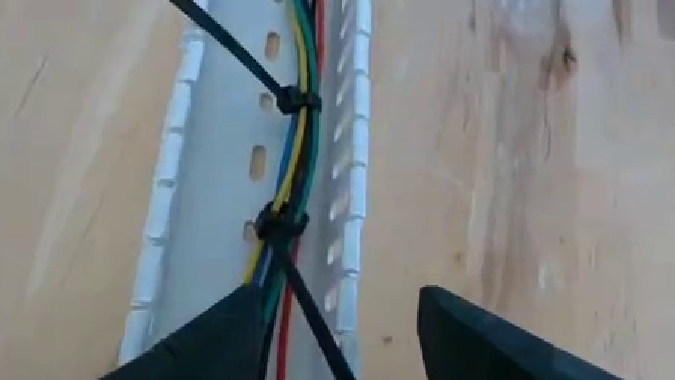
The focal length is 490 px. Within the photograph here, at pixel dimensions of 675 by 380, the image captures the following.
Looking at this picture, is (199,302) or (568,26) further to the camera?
(568,26)

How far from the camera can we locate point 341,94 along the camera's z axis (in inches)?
7.75

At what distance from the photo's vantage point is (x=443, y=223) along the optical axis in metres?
0.20

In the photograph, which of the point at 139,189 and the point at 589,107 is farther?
the point at 589,107

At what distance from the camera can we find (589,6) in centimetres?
25.8

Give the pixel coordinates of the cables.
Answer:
(293,145)

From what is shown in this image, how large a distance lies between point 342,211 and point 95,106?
0.10 meters

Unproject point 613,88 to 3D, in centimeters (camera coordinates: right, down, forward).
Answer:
(13.0, -4.7, 24.4)

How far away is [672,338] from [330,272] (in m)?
0.15

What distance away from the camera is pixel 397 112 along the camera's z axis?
0.686 feet

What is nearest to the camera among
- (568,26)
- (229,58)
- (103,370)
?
(103,370)

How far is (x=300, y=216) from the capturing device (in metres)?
0.17

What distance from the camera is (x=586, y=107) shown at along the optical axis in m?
0.24

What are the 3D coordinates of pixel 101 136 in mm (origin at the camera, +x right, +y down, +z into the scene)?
(-86, -20, 173)

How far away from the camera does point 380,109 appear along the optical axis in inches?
8.14

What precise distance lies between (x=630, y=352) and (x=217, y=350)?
0.620 feet

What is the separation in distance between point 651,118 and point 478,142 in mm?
93

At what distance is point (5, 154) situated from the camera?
0.16 metres
